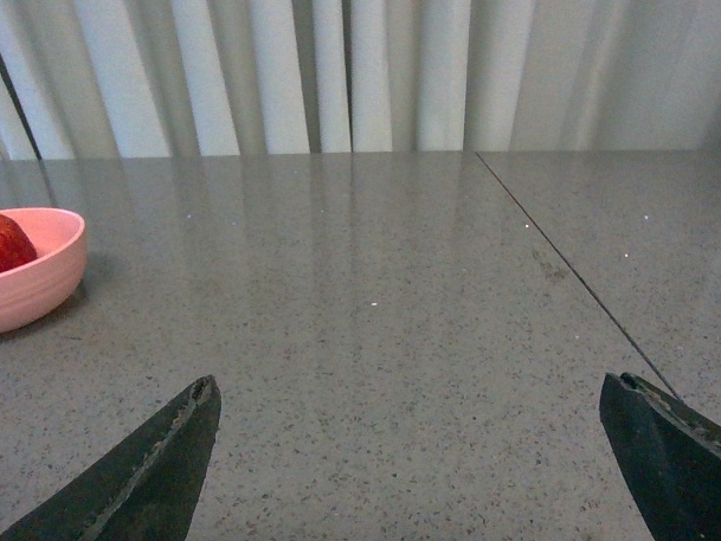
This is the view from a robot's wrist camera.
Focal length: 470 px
### The point at (693, 282) — depth, in m?
approx. 0.383 m

### The point at (259, 471) — depth, in m?
approx. 0.227 m

### The point at (599, 155) — depth, in m?
approx. 0.707 m

### The point at (39, 360) — depth, in m?
approx. 0.299 m

